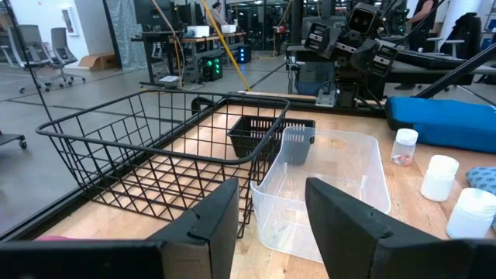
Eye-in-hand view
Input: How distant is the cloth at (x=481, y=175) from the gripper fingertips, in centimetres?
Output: 42.1 centimetres
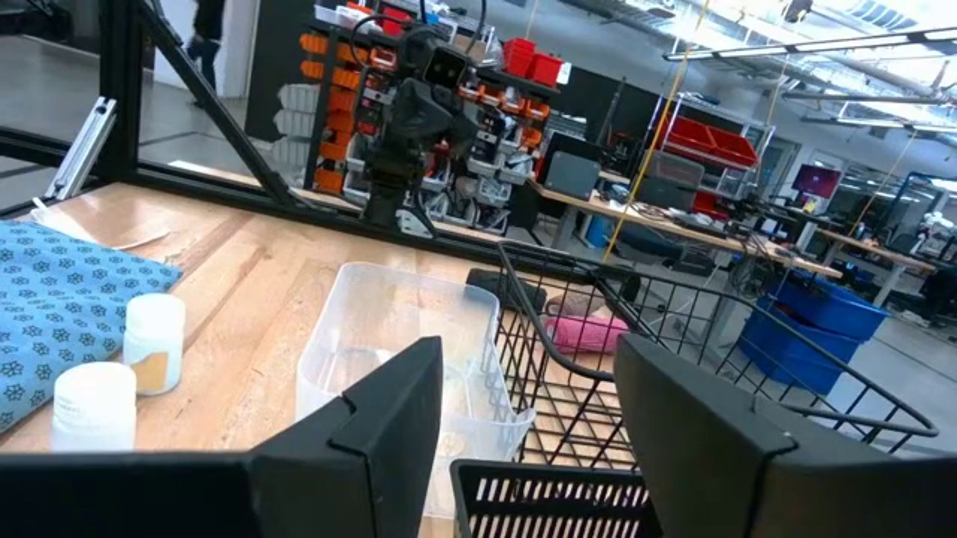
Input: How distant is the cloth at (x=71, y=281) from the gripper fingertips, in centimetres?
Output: 41.4 centimetres
